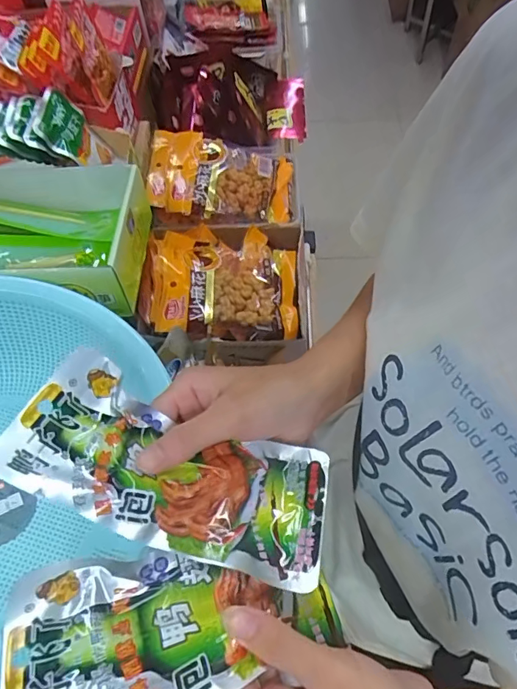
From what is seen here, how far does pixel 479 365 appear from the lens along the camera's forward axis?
22.8 cm

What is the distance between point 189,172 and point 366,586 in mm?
500

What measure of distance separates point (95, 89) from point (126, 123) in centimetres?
6.7

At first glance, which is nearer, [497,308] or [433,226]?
[497,308]

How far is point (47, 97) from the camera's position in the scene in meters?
0.486

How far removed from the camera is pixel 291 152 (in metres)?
0.698

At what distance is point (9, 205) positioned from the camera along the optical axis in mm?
492

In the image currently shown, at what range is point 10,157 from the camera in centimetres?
47.9

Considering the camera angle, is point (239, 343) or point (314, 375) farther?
point (239, 343)

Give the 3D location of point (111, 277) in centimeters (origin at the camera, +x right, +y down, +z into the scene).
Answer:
(-12.9, -5.9, 41.9)

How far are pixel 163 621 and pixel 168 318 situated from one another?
31.7cm

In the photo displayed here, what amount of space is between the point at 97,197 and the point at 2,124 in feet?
0.353

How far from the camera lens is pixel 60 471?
0.850 feet

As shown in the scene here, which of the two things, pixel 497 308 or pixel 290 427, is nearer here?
pixel 497 308

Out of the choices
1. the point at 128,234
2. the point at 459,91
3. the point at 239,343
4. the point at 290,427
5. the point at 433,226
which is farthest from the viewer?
the point at 239,343

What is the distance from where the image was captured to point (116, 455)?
0.876 ft

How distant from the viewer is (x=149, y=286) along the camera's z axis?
1.889 feet

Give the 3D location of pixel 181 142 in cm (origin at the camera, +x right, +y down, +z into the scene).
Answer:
(-10.1, -26.6, 62.6)

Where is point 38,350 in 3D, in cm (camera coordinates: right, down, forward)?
(-20.6, 0.6, 45.0)

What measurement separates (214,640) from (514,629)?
15.1cm

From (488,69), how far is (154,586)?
0.309 metres

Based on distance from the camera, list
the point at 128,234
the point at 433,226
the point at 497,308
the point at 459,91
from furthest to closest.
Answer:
the point at 128,234 → the point at 433,226 → the point at 459,91 → the point at 497,308

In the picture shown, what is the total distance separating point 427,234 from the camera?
28.2cm
